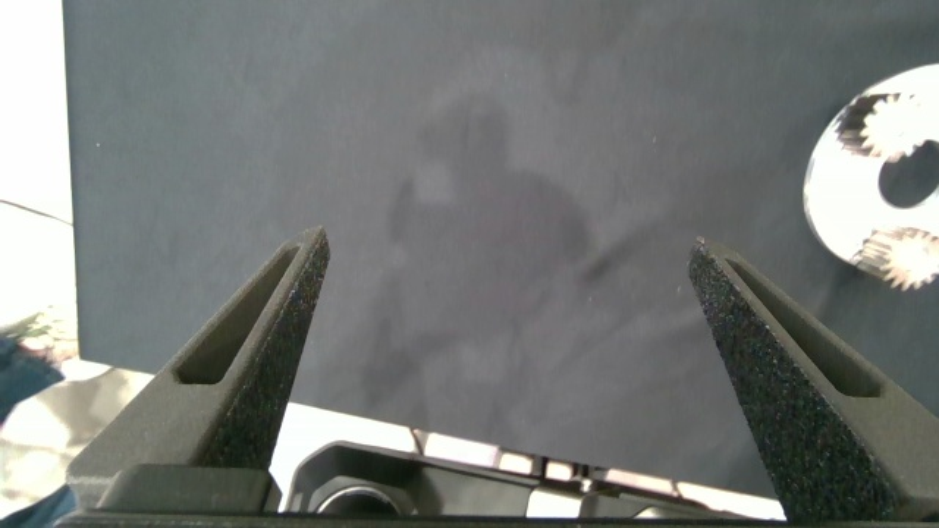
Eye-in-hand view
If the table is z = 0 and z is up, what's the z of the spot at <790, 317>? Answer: 0.257 metres.
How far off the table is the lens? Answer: 0.346 metres.
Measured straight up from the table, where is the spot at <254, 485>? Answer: 0.298 metres.
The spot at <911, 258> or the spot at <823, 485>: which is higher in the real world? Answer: The spot at <823, 485>.
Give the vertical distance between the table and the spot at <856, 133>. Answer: 0.022 metres.
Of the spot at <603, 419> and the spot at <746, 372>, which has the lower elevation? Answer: The spot at <603, 419>.
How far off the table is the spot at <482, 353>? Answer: 0.000 metres.
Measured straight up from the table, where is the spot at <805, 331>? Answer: 0.261 metres.
